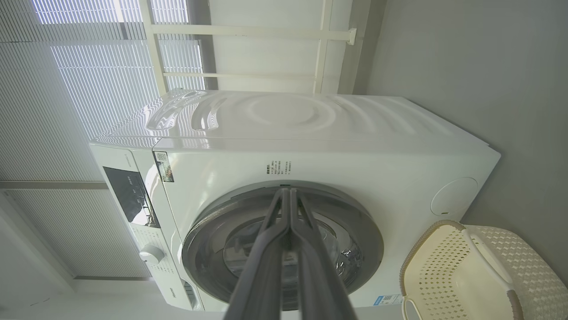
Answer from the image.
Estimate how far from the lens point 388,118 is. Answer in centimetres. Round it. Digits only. 59
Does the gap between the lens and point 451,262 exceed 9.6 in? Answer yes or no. yes
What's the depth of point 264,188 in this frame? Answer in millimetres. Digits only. 417
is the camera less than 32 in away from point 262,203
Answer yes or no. yes
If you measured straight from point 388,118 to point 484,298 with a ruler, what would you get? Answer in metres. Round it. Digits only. 0.49
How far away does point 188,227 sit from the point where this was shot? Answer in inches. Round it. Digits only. 19
